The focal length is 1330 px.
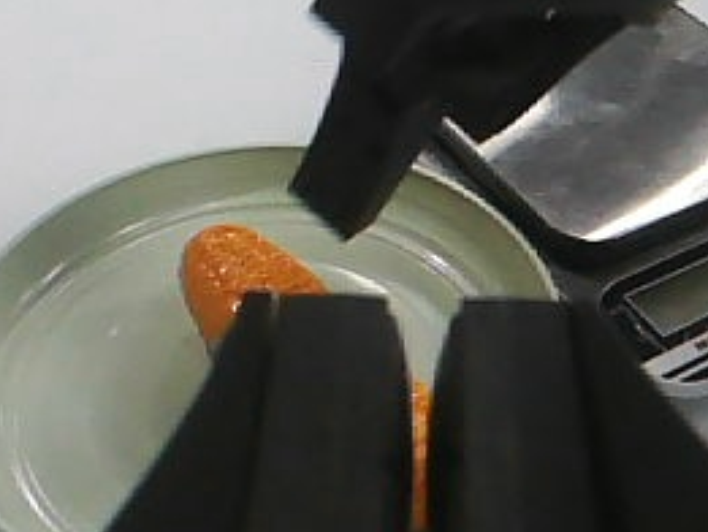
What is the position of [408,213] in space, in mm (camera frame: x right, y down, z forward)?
(20, -20, 496)

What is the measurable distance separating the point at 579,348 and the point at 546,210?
1.187 ft

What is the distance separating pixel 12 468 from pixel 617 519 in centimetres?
35.6

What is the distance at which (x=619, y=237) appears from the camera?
0.456m

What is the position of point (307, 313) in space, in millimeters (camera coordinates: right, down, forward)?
(-4, 4, 112)

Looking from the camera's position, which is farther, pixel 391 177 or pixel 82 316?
pixel 82 316

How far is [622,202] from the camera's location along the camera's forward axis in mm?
468

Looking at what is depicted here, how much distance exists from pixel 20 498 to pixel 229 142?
0.639 feet

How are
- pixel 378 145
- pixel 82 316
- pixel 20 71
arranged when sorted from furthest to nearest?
1. pixel 20 71
2. pixel 82 316
3. pixel 378 145

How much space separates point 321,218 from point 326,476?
0.781ft

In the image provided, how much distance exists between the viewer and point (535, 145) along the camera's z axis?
1.610 ft

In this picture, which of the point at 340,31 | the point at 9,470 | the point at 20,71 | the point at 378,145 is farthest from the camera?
the point at 20,71

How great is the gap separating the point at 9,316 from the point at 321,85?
19.1 cm

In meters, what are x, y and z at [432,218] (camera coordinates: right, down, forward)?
(0.029, -0.017, 0.491)

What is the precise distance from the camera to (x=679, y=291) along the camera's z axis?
0.454 m

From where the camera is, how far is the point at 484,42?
301mm

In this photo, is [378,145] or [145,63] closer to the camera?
[378,145]

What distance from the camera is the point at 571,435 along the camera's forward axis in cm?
9.8

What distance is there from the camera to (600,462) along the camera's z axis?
0.305 feet

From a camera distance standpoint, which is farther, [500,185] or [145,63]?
[145,63]

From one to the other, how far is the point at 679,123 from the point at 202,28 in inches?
9.47

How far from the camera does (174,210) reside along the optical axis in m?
0.503

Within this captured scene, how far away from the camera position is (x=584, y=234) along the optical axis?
45.5 centimetres
